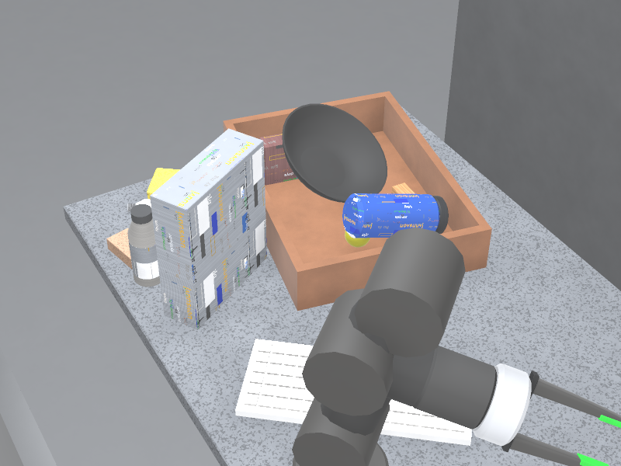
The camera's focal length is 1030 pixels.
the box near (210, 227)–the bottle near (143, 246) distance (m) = 0.14
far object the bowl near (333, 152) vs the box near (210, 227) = bowl
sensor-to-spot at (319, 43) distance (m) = 3.52
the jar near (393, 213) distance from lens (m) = 1.52
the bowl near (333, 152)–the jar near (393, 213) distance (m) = 0.21
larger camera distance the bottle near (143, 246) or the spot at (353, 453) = bottle near (143, 246)
